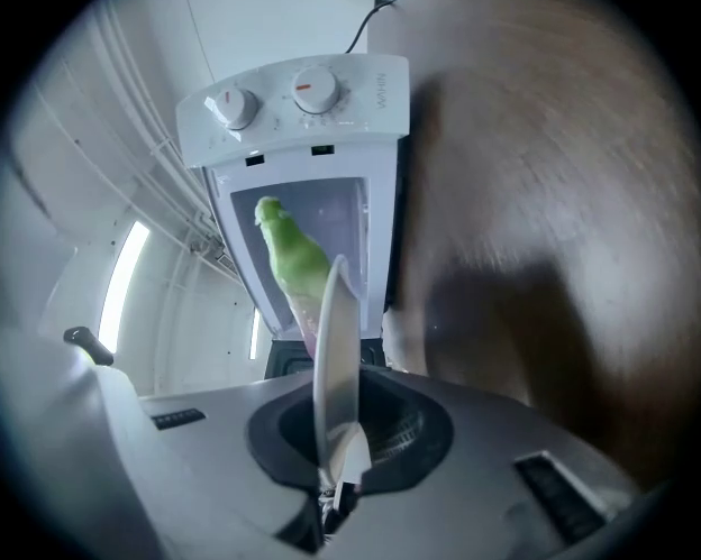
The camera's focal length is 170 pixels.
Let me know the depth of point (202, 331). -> About 237.9 cm.
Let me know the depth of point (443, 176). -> About 11.1 cm.
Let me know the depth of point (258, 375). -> About 374.6 cm.
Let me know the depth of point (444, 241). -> About 12.8 cm.
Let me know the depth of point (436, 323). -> About 16.2 cm.
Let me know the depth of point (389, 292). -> About 30.0 cm.
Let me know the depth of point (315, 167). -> About 16.5 cm.
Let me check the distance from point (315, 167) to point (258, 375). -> About 497.1 cm.
